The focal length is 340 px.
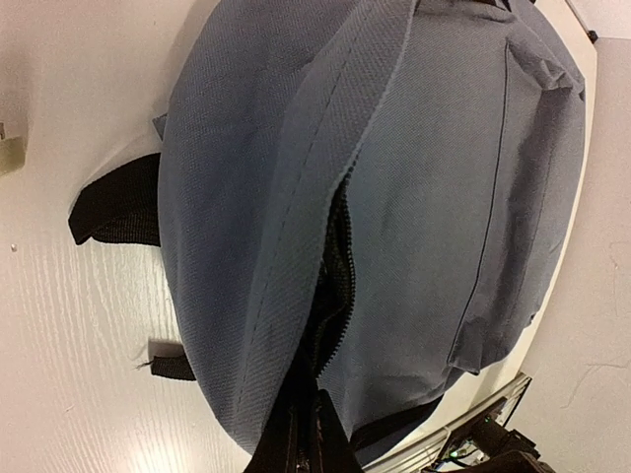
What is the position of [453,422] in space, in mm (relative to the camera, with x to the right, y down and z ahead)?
(251, 330, 476)

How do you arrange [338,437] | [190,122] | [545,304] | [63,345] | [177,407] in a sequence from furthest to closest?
[545,304]
[177,407]
[63,345]
[190,122]
[338,437]

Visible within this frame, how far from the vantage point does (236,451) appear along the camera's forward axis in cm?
25.2

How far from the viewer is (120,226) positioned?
158 mm

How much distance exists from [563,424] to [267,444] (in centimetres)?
80.2

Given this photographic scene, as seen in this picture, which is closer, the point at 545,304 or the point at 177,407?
the point at 177,407

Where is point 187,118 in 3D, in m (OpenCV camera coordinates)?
(-0.052, -0.048, 0.134)

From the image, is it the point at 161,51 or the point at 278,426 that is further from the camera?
the point at 161,51

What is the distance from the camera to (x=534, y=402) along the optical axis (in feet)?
1.86

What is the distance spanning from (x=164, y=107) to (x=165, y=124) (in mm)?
15

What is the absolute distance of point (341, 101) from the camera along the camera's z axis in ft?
0.24

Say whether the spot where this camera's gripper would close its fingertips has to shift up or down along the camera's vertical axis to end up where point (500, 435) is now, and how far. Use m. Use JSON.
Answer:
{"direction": "down", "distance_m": 0.317}

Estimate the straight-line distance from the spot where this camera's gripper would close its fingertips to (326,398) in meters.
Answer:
0.01

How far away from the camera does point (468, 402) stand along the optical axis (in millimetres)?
486

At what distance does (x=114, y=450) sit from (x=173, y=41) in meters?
0.28

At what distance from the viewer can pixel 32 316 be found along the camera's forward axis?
144 millimetres

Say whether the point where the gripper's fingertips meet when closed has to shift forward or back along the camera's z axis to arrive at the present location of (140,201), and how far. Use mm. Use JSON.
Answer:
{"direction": "forward", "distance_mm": 65}

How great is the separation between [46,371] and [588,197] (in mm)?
803

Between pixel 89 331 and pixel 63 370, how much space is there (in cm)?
3.7

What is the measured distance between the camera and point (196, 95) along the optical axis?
0.13 m

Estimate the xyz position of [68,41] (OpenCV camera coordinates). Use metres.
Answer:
(-0.117, -0.092, 0.118)

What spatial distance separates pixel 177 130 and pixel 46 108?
0.07 meters

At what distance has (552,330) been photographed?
0.55 metres

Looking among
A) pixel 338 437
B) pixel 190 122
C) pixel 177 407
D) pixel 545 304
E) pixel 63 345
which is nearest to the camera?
pixel 338 437

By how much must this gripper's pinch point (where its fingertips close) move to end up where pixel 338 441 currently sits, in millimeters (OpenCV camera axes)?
(7, -5, -29)

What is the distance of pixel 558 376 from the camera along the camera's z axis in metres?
0.53

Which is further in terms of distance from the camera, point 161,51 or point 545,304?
point 545,304
